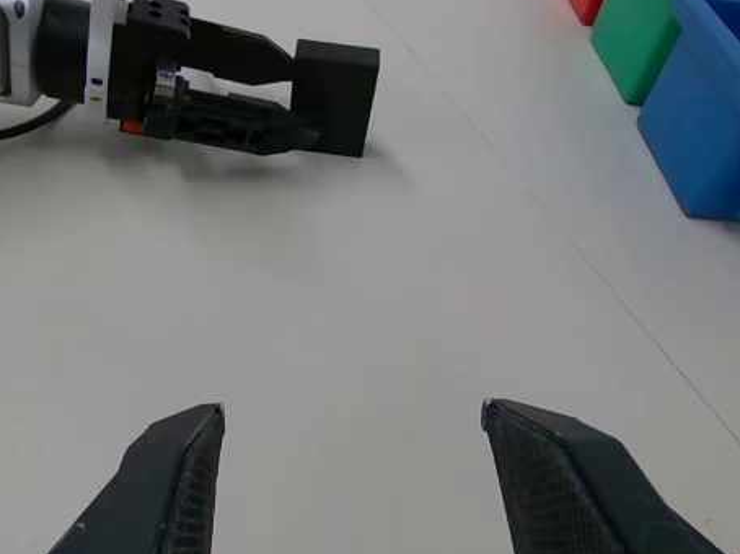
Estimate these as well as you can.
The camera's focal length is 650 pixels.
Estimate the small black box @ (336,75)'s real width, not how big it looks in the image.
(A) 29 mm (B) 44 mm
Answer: B
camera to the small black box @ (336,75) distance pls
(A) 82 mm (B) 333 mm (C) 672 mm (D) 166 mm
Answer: B
